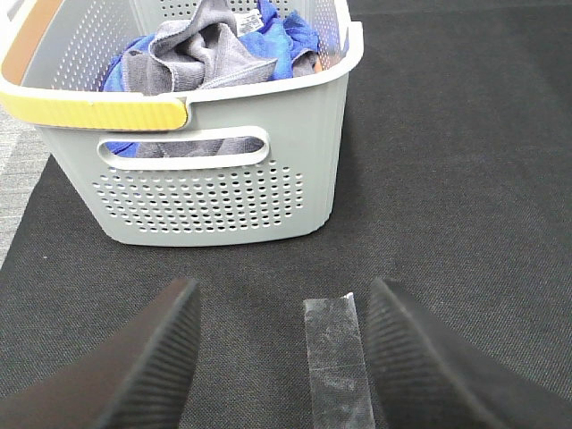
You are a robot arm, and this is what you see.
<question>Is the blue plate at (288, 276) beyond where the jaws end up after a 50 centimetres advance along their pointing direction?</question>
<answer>not found</answer>
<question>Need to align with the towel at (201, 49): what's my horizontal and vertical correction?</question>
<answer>left 7.0 centimetres, up 5.3 centimetres</answer>
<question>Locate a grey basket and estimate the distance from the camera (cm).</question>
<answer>(224, 191), 35.8 centimetres</answer>
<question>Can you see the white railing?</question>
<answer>no</answer>
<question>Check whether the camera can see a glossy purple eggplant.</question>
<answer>no</answer>
